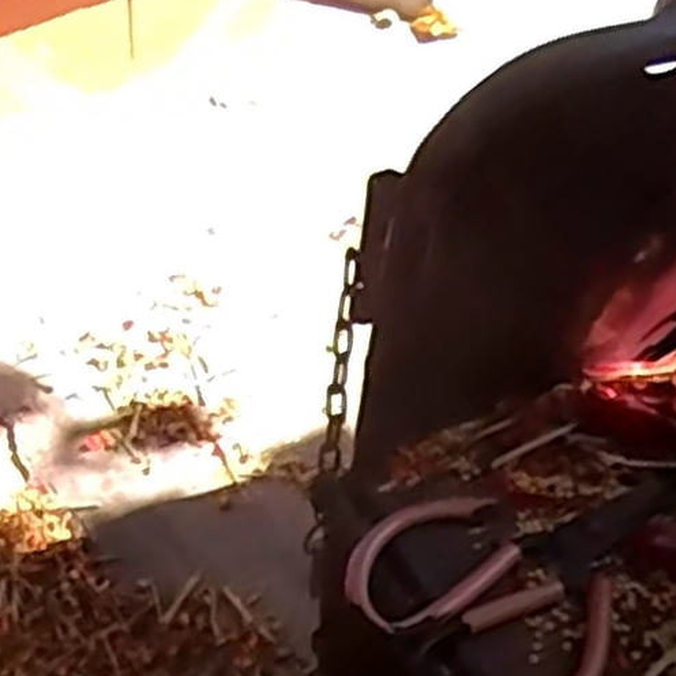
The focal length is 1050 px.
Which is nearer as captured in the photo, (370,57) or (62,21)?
(62,21)

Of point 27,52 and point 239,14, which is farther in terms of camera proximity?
point 239,14

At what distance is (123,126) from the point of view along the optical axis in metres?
1.411

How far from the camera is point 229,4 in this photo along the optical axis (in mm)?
1598

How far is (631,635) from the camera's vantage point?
473 mm

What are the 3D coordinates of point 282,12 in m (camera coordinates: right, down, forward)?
(-0.087, -0.517, 1.645)

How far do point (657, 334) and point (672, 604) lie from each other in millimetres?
150

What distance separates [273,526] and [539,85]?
69.6cm

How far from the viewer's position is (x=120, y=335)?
3.880 feet

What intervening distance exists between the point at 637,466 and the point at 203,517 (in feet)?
1.895

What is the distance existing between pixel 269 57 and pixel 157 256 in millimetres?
511

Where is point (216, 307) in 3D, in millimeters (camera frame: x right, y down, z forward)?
(-143, -36, 1226)

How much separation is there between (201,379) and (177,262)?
7.46 inches

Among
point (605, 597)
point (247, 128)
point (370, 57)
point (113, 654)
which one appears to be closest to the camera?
point (605, 597)

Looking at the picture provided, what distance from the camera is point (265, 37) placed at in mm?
1618

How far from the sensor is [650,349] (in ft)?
1.890

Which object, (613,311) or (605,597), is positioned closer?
(605,597)

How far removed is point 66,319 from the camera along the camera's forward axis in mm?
1186

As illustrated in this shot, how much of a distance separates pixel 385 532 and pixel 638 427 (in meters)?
0.145

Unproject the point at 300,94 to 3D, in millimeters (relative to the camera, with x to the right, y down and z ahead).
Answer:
(-58, -381, 1629)

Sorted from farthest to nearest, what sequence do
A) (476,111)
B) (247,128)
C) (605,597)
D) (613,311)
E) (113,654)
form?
(247,128) → (113,654) → (613,311) → (605,597) → (476,111)

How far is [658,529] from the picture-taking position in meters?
0.510

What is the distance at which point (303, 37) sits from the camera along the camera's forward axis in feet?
5.483
